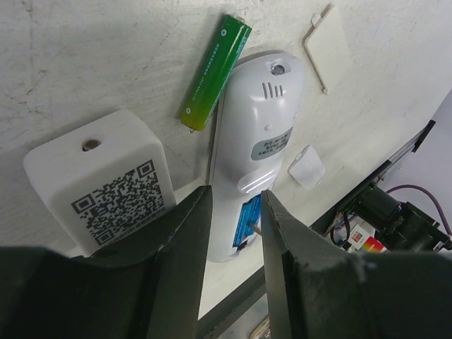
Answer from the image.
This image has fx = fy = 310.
Query: Sanity check: how long is the green battery near 225,49 really in centimetres?
Result: 4
Query: What's the range from the camera to the QR label near 118,207 in centimetres?
Result: 10
Query: The green battery near 225,49: how wide in centimetres?
Result: 1
